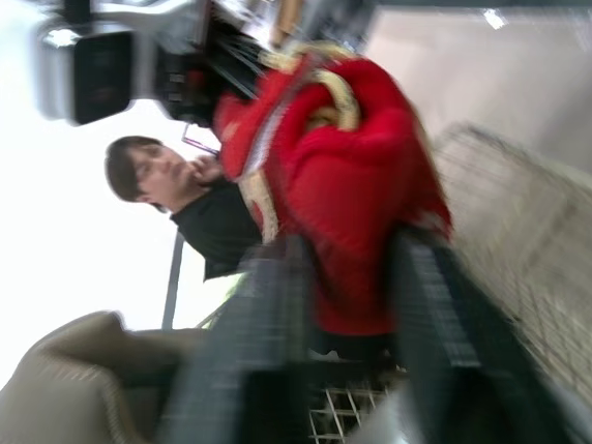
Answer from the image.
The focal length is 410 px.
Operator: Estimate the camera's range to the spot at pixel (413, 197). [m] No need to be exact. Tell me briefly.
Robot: Approximately 0.09 m.
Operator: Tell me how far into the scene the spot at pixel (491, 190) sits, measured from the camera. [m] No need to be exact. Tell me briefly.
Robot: 0.33 m.
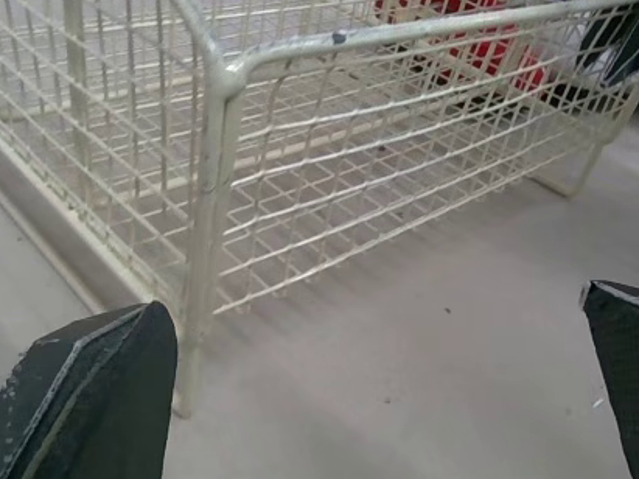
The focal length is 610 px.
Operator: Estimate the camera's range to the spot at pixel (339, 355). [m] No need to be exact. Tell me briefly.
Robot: Approximately 0.19 m.
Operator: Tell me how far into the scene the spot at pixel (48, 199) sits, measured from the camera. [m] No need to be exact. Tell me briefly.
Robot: 0.21 m.
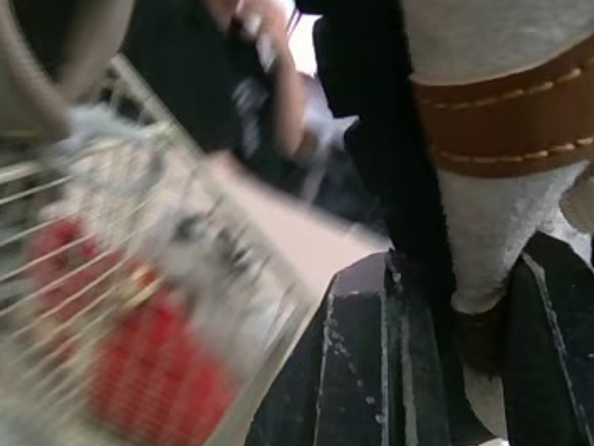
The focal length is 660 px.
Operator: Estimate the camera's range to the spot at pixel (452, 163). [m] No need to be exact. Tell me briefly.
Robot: Approximately 0.06 m.
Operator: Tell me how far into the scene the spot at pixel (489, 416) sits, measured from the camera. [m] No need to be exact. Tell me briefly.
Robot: 0.09 m.
